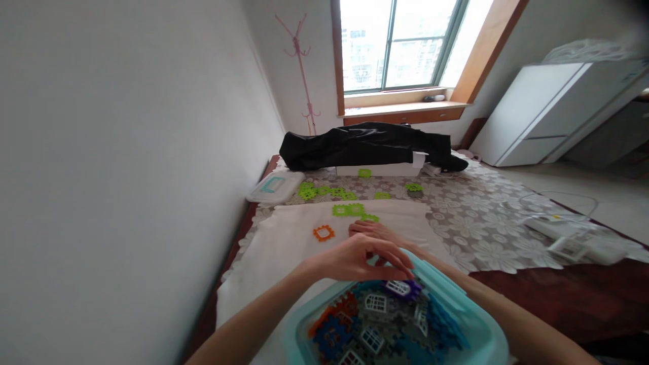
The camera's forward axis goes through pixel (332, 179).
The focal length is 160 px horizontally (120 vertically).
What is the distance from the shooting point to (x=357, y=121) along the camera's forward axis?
1889mm

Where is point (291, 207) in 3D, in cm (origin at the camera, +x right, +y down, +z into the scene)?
(-13.9, 12.6, 54.2)

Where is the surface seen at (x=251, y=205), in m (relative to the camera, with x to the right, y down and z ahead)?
(-0.307, 0.128, 0.609)

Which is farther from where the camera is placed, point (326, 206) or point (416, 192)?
point (416, 192)

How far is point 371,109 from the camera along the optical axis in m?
2.035

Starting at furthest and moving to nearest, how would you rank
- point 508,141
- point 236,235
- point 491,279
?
point 508,141 > point 236,235 > point 491,279

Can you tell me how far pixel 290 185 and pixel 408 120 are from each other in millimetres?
1938

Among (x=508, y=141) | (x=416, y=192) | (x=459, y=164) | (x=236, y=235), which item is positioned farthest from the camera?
(x=508, y=141)

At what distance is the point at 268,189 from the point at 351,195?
340 millimetres

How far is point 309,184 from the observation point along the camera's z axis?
2.236ft

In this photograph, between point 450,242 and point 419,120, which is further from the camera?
point 419,120

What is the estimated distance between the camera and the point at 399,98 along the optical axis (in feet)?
6.639

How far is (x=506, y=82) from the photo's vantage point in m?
1.811

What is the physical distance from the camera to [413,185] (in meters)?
0.629

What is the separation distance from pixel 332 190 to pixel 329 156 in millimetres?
181

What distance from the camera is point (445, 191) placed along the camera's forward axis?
1.942ft

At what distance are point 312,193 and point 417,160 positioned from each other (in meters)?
0.416

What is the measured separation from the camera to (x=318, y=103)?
1485 millimetres

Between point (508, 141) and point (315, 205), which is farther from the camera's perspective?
point (508, 141)

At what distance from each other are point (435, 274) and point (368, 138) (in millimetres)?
531

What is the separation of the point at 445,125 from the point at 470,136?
2.412 ft

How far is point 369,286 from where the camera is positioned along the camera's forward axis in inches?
11.13

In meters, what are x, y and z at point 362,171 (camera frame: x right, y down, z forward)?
(0.125, -0.046, 0.682)
